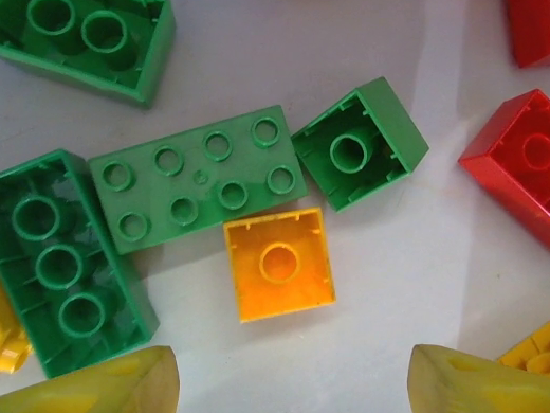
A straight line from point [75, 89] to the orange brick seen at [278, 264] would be 9.3 cm long.
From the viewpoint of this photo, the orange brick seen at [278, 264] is 13.4 cm away.
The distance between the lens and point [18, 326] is 12.0 cm.
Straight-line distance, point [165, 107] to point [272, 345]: 9.5 cm.
